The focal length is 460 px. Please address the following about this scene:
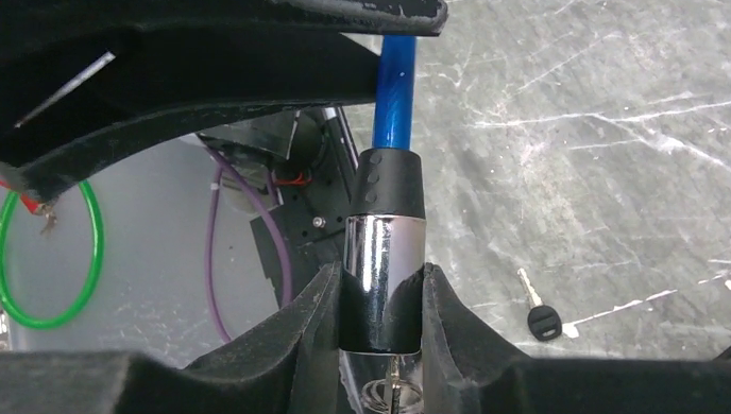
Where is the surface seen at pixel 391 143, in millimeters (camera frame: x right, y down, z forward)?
(9, -20, 147)

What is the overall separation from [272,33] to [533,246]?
31.1 cm

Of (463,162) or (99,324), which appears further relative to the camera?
(99,324)

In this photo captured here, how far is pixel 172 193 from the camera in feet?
1.80

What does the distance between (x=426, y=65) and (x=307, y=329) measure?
0.41 m

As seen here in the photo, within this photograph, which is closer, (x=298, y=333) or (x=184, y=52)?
(x=298, y=333)

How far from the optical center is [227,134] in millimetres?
349

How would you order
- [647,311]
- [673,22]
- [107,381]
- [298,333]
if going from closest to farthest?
[107,381]
[298,333]
[647,311]
[673,22]

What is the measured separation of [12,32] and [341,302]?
0.302 feet

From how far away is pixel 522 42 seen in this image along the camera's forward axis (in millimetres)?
427

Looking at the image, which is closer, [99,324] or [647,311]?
[647,311]

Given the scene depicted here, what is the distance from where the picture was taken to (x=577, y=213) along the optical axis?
0.39 meters

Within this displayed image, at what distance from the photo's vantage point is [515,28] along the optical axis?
1.416 feet

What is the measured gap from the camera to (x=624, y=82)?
15.25 inches

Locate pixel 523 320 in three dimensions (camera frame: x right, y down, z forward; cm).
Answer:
(13.7, 9.8, 38.8)

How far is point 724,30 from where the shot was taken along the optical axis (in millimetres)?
364

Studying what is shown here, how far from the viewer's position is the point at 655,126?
372 millimetres

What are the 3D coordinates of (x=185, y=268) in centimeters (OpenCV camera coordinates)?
(-19.8, 6.8, 52.5)

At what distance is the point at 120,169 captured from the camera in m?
0.58

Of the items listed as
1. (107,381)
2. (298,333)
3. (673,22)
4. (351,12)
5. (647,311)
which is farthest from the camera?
(673,22)

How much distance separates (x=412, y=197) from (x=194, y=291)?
1.427ft

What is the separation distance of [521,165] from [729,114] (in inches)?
6.70

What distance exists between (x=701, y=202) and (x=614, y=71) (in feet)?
0.44
